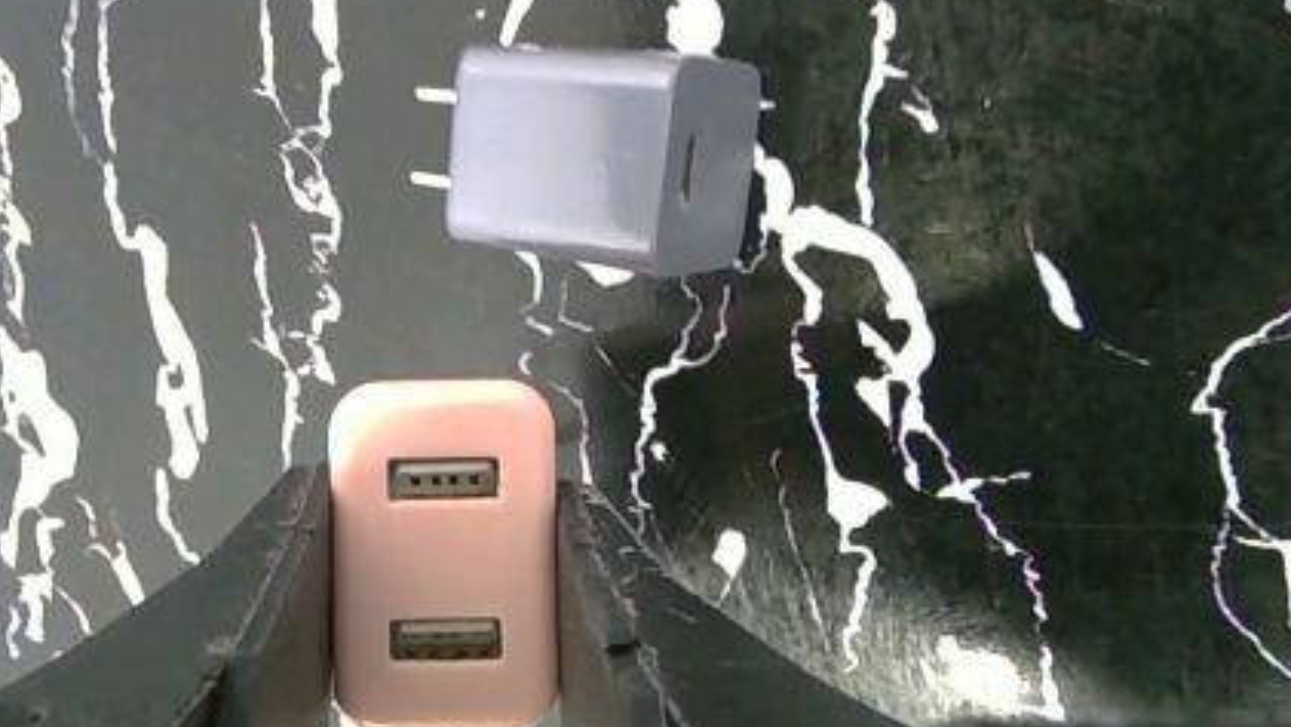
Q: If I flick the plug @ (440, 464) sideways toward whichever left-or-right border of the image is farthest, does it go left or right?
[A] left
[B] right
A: B
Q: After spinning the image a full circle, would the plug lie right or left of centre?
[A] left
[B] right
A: A
